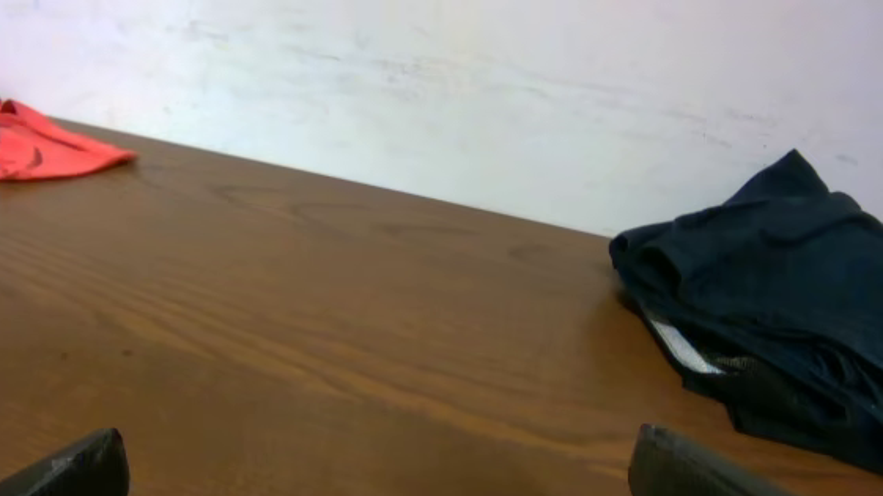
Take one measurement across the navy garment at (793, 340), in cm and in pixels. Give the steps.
Actual span ≈ 22.8 cm
Opposite edges: (726, 202), (853, 464)
Span in the image = √((853 − 726)² + (464 − 202)²) = 291 px
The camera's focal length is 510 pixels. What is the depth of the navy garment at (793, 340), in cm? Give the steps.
Distance = focal length × actual span / span in the image = 510 × 22.8 / 291 = 40.0 cm
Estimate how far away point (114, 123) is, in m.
0.692
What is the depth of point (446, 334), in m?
0.394
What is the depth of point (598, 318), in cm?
43.7
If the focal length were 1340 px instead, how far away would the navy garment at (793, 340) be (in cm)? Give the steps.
Distance = focal length × actual span / span in the image = 1340 × 22.8 / 291 = 105.0 cm
